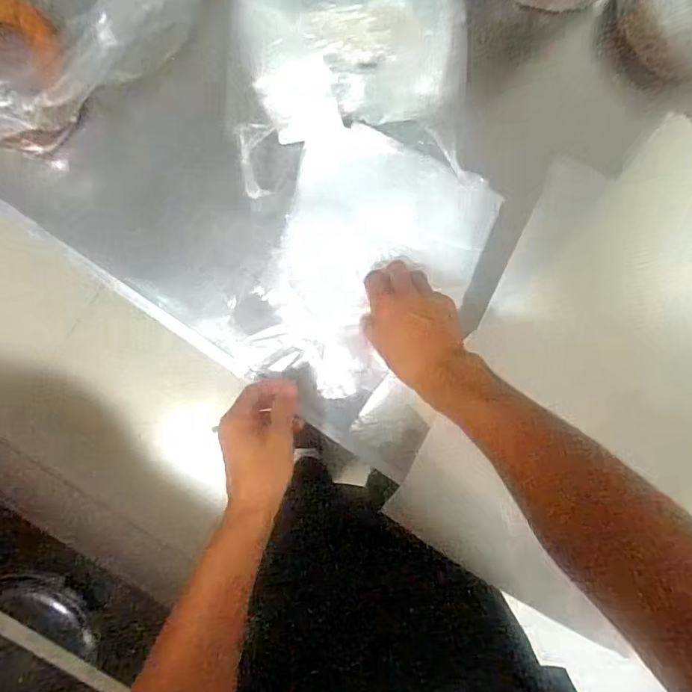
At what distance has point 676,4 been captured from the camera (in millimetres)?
589

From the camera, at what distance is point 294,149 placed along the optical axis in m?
0.550

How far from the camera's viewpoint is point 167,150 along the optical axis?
0.567 meters

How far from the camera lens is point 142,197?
1.850 feet

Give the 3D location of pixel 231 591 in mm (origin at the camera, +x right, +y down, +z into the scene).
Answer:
(-93, 200, 410)

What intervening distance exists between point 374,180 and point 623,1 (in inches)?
14.94

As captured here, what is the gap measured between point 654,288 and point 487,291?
0.277 metres

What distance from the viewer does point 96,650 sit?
107.9 centimetres

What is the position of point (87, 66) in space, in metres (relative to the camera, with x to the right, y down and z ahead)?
(-0.237, -0.257, 0.464)

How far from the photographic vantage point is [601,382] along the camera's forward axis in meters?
0.719

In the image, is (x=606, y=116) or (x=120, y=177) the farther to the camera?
(x=606, y=116)

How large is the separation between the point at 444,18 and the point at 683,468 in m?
0.625

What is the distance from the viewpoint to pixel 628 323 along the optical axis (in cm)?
70.5

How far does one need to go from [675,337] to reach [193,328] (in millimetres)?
627

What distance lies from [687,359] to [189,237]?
65.8 centimetres

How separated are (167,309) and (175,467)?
950mm

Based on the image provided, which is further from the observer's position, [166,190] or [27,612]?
[27,612]

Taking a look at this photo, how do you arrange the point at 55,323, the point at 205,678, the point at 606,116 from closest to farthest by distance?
the point at 205,678 < the point at 606,116 < the point at 55,323

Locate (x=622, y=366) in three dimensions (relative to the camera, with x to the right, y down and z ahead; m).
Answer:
(0.388, 0.029, 0.706)

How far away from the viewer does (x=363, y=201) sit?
565mm

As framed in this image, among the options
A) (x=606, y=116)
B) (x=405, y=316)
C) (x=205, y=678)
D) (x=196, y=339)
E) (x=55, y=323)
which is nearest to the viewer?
(x=205, y=678)

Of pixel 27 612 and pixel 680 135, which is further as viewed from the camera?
pixel 27 612

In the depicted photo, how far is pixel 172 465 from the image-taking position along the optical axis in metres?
1.376
